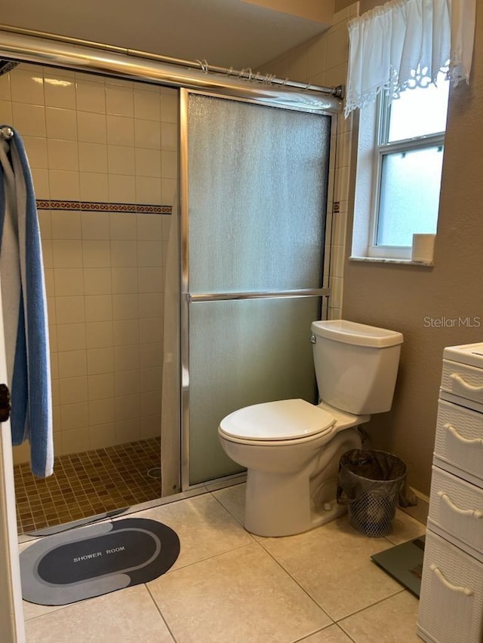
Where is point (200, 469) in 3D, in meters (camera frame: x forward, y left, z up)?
(2.32, 0.20, -0.71)

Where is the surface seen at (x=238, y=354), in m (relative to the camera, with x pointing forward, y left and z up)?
(2.32, 0.02, -0.16)

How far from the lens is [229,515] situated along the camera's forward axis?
2123 mm

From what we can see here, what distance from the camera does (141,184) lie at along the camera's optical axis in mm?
2848

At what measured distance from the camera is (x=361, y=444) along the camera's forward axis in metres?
2.26

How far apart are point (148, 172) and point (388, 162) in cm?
139

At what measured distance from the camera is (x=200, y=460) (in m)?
2.31

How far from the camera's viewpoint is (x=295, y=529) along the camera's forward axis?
199cm

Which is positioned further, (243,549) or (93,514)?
(93,514)

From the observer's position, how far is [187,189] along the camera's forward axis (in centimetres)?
204

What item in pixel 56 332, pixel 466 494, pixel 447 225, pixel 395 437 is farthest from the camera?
pixel 56 332

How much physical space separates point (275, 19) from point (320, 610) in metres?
2.45

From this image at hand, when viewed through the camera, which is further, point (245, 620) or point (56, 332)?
point (56, 332)

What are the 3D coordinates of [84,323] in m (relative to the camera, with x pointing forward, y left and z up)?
(2.81, 0.91, -0.01)

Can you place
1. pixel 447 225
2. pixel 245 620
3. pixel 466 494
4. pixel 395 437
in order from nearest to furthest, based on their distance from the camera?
pixel 466 494
pixel 245 620
pixel 447 225
pixel 395 437

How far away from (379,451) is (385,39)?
1743 mm

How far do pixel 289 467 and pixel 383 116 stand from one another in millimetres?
1635

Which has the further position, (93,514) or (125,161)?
(125,161)

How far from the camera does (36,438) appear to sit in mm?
1350

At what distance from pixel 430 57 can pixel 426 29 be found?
0.34 feet

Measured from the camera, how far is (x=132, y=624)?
1.53 m

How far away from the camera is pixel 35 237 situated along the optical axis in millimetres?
1313

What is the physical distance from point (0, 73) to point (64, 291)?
1.13 metres
